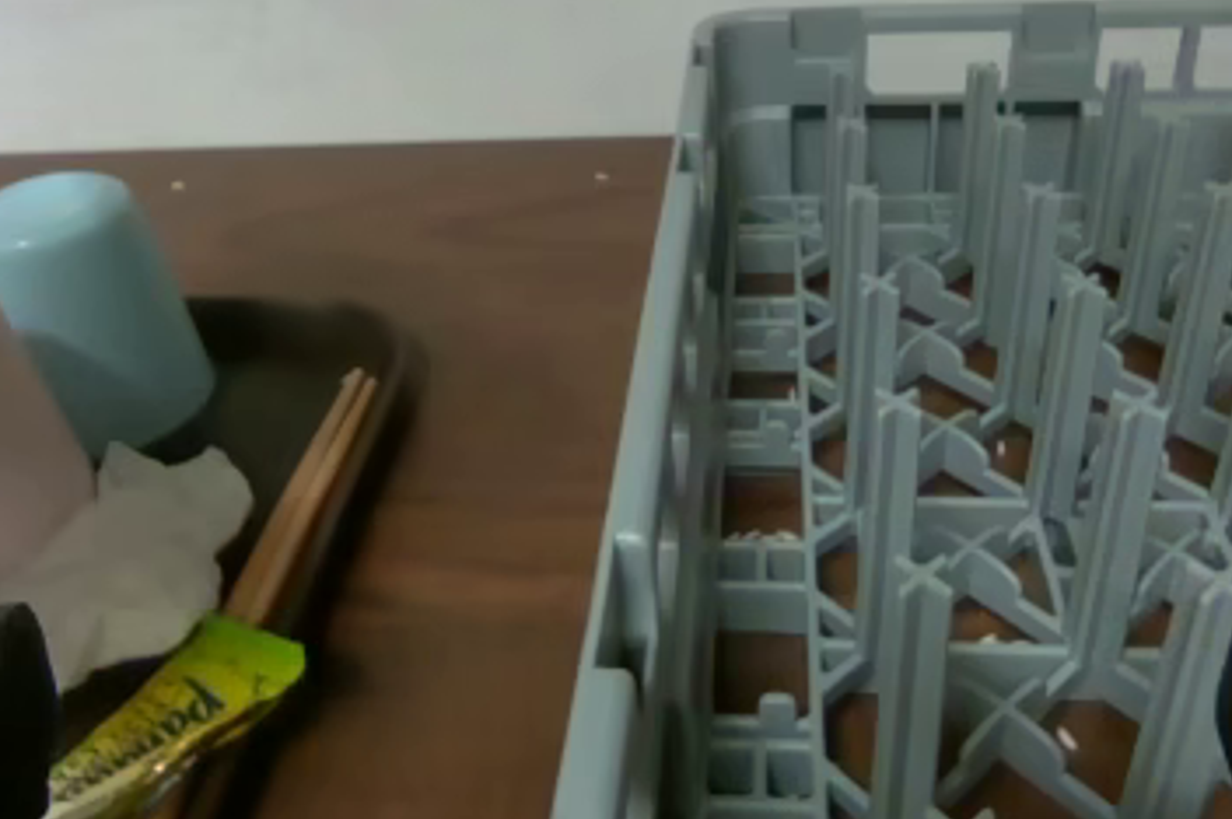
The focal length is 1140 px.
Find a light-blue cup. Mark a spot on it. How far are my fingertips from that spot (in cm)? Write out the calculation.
Where the fingertips would meet: pixel (641, 699), depth ≈ 9.5 cm
Light-blue cup: pixel (61, 253), depth ≈ 36.5 cm
Ahead = object depth - fingertip depth = 36.5 - 9.5 = 27.0 cm
Right of the fingertips ≈ -18.8 cm
Down from the fingertips ≈ -4.4 cm
Total distance = √(ahead² + right² + down²) = √(27.0² + (-18.8)² + (-4.4)²) = 33.2 cm
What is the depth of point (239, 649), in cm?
29.0
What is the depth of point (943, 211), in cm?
47.8
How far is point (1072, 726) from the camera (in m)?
0.270
